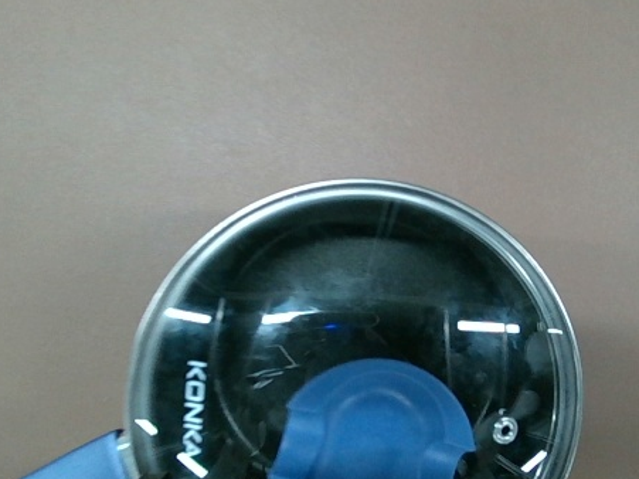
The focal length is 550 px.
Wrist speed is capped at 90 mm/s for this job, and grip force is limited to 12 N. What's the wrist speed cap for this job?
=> The wrist speed cap is 90 mm/s.
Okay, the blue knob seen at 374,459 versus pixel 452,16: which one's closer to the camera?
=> the blue knob seen at 374,459
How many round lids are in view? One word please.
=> One
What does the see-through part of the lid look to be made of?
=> Clear glass
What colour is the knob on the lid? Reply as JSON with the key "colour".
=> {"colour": "blue"}
